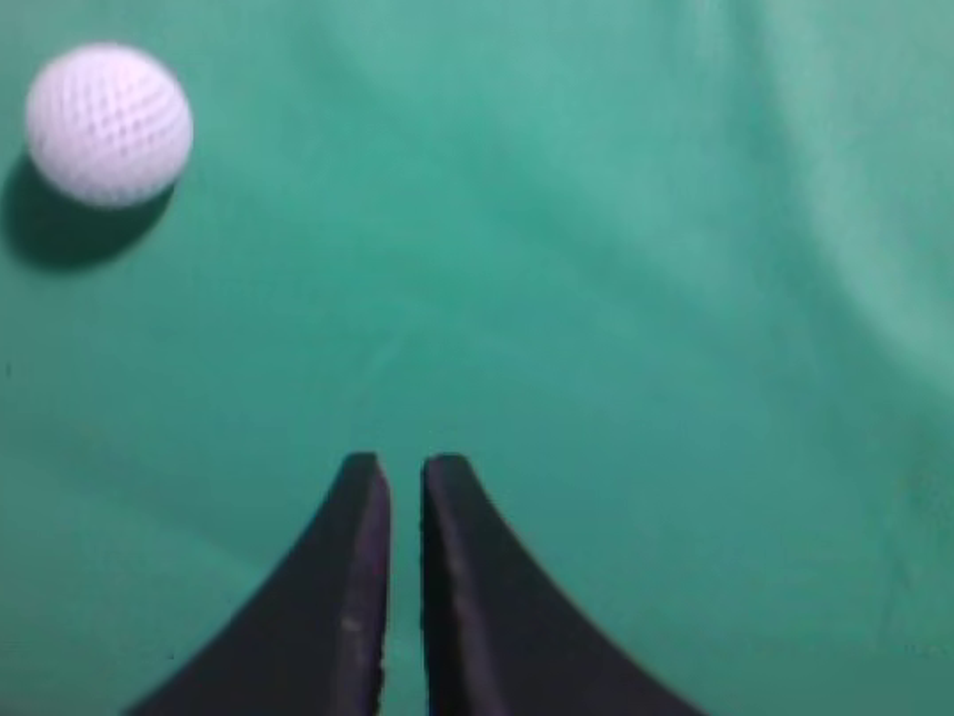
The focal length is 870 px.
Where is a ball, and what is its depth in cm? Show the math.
Position in the image: (107, 105)
Edges: (25, 125), (192, 125)
Size in pixels = 192 − 25 = 167 px
True size ≈ 3.8 cm
Distance = focal length × true size / size in pixels = 870 × 3.8 / 167 = 19.8 cm
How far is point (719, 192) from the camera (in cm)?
23.2
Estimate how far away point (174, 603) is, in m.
0.230
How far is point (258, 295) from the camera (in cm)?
23.5
